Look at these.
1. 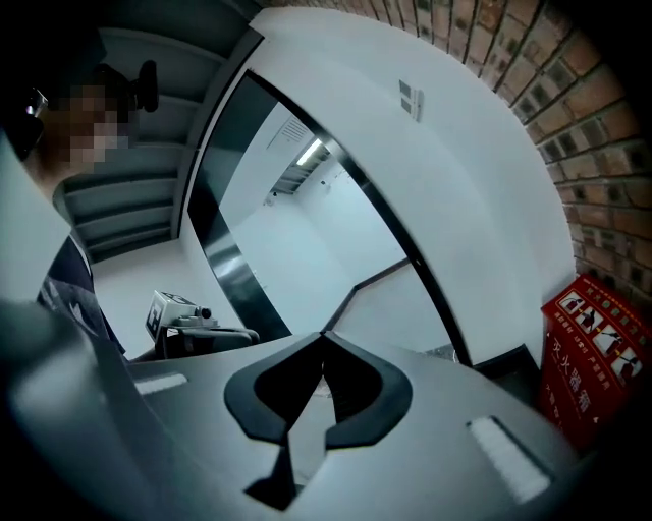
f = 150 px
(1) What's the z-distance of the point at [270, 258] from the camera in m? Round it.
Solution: 2.6
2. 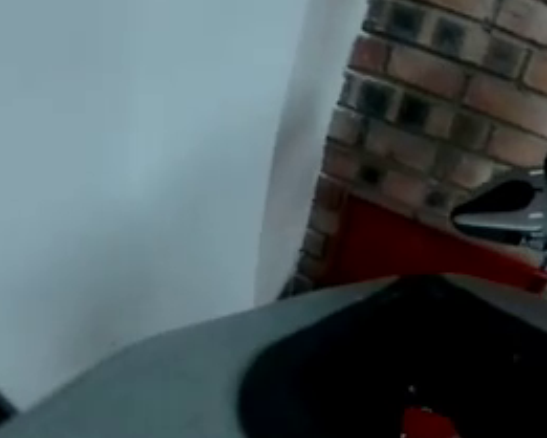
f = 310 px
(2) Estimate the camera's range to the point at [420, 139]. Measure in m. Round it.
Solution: 0.4
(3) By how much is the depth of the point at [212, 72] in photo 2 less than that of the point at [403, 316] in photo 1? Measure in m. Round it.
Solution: 1.3
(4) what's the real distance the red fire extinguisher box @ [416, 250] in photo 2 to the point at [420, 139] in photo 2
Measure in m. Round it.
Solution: 0.2
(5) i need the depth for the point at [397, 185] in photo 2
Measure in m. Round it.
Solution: 0.5
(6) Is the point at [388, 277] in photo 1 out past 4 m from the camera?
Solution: no
